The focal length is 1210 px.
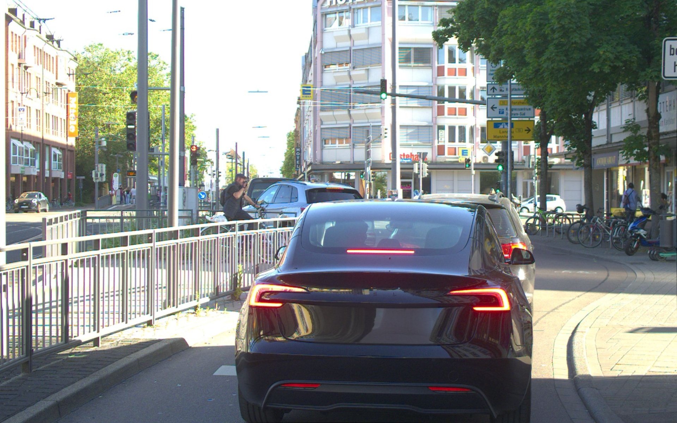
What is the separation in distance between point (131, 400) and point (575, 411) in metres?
3.15

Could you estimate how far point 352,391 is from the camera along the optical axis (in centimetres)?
685

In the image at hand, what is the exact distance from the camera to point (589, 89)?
32.8 meters

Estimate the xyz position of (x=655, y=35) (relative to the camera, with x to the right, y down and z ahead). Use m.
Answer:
(7.67, -4.11, 29.03)

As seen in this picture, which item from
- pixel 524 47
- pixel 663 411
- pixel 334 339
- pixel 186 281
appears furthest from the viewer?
pixel 524 47

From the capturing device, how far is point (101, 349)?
33.5 feet

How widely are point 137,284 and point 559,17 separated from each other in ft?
63.1

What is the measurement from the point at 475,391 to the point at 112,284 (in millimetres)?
4595

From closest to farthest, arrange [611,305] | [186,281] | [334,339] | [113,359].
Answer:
[334,339] → [113,359] → [186,281] → [611,305]

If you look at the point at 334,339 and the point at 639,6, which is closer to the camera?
the point at 334,339

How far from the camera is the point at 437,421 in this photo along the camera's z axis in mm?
7522

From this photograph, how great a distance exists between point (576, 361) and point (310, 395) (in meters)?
4.56

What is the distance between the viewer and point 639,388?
30.2 feet

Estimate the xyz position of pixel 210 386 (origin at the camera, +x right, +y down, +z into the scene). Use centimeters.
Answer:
(-97, 136, 927)

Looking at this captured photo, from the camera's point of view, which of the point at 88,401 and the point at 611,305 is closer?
the point at 88,401

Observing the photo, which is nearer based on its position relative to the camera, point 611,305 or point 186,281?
point 186,281

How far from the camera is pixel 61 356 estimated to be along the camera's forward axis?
388 inches

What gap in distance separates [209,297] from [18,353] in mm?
4717

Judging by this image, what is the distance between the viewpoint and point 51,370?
30.4 feet

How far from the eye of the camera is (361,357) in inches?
270

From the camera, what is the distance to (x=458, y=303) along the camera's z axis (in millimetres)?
6748

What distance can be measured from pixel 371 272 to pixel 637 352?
5155 millimetres

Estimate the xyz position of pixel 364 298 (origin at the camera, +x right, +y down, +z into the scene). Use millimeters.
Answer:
(159, 517, 6936)
